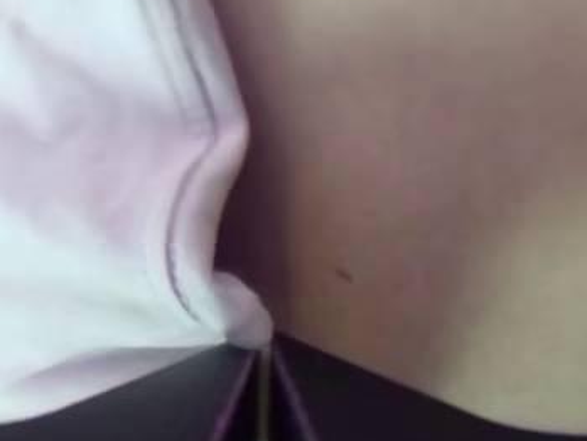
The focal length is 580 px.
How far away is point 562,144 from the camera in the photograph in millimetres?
109

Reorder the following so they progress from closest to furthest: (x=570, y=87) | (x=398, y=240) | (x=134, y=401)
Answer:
(x=134, y=401), (x=570, y=87), (x=398, y=240)

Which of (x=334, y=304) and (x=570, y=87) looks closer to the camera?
(x=570, y=87)

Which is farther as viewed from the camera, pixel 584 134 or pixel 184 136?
pixel 184 136

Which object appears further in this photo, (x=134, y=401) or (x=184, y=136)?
(x=184, y=136)

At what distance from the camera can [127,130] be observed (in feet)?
0.442

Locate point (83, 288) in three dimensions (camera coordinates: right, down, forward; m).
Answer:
(-0.054, 0.018, 0.142)

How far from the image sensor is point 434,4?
4.42 inches

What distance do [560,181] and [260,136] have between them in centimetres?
6.8

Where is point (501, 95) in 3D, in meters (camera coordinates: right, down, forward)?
(0.043, -0.025, 0.111)

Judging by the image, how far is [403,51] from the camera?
117 millimetres

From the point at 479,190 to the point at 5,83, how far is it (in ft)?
0.429

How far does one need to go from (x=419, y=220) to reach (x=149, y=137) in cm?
6.4

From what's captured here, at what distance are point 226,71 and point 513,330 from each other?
0.086 m

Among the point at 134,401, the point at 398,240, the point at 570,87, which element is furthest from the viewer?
the point at 398,240

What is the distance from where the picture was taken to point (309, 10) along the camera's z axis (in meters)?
0.123

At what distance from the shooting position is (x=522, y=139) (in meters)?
0.112

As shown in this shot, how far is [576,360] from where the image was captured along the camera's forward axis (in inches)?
4.58

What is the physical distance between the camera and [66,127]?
0.142 m

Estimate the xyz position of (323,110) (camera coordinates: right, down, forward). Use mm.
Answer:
(7, -24, 127)

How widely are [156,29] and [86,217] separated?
49 millimetres

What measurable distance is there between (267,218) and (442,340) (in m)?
0.050

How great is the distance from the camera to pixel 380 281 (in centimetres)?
13.0
